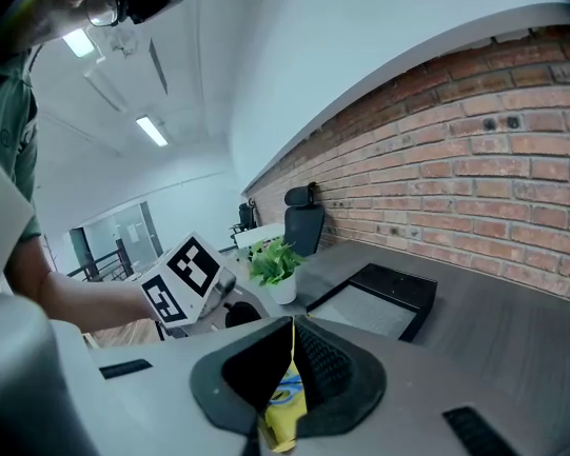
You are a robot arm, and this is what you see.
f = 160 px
I'd like the distance from the camera to the point at column 286, row 249. Measure in centimetres.
48
is there an office chair here
Answer yes or no.
yes
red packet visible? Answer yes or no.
no
At which pixel can you see a potted green plant, and how far away, in centimetres? Write "null" for anything that's not in the picture.
column 271, row 262, 47 cm
